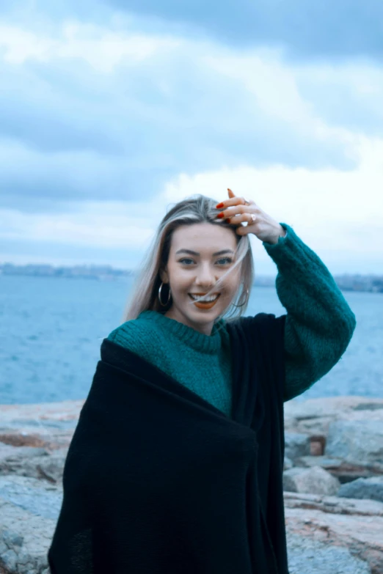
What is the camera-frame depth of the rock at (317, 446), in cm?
610.9
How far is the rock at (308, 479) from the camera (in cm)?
477.3
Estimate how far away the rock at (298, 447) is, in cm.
585.5
